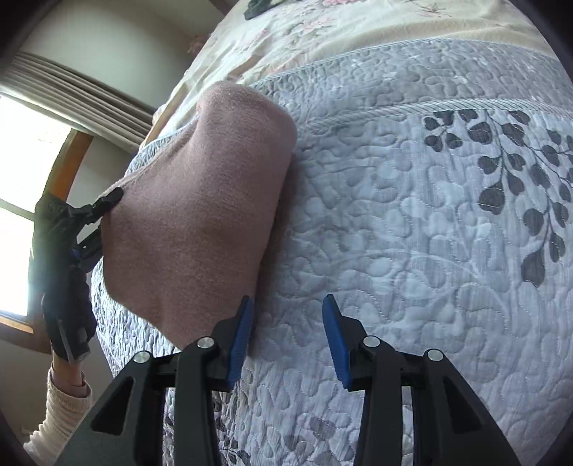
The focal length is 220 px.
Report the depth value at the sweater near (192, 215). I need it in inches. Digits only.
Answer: 6.6
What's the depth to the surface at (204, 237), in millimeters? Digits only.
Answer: 170
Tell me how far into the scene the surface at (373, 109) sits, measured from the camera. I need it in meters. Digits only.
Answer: 0.201
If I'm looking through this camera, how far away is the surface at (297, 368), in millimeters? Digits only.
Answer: 160
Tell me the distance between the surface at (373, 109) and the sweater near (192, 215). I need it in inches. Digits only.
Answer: 8.7
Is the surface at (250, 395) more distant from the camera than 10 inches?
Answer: no
